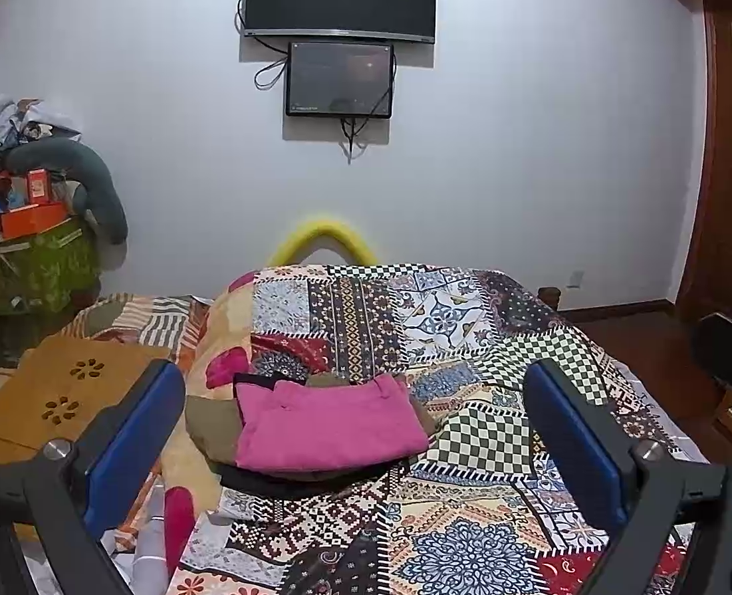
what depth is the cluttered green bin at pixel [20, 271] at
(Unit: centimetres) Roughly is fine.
It's about 105 centimetres away.
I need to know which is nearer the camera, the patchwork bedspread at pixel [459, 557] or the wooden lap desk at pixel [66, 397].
The patchwork bedspread sits closer.
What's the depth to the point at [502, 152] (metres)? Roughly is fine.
The camera is 1.60 metres from the point at [502, 152].
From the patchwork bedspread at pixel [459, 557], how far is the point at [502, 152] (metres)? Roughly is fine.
About 1.62 metres, straight-line.
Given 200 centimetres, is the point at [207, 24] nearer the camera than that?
Yes
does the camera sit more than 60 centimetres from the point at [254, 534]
No
